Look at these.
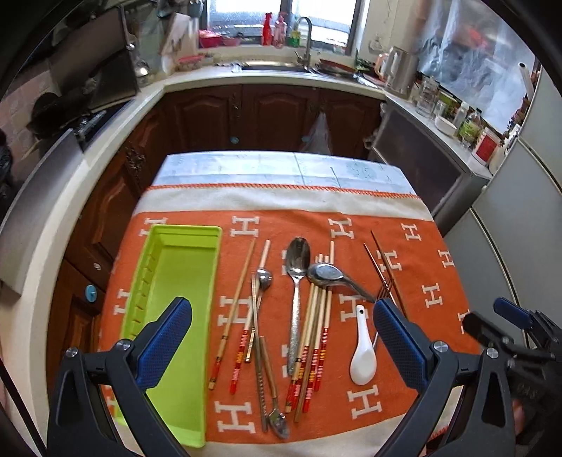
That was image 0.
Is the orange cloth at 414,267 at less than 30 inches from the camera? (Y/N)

Y.

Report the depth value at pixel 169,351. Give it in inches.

3.2 inches.

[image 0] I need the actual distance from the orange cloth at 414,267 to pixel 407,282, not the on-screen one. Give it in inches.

1.7 inches.

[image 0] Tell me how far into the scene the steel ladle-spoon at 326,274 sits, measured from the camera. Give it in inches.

12.1 inches.

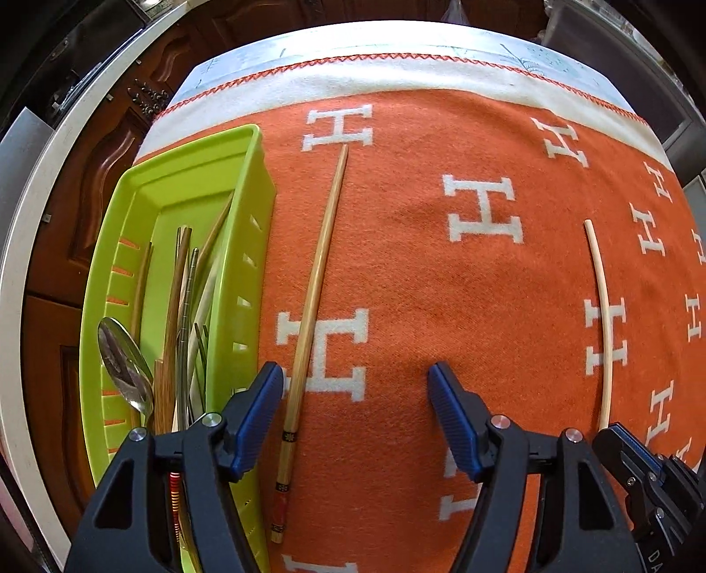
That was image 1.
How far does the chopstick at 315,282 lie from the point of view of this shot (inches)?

5.1 inches.

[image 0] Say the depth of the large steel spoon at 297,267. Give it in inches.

12.4 inches.

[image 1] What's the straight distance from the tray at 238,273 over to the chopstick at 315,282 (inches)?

1.6 inches.

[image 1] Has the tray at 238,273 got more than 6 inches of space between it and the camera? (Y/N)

N.

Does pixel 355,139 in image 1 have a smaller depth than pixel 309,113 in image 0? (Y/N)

Y.

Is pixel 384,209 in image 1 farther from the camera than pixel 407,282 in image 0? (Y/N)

N.

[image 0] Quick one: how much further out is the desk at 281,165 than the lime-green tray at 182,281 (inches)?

7.6 inches.

